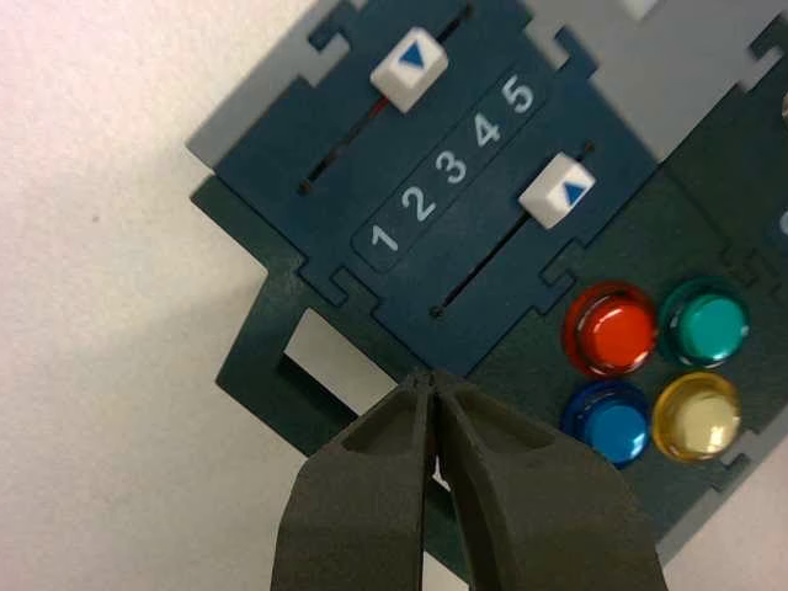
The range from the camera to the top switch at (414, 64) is fourteen centimetres.
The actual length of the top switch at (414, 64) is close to two centimetres.
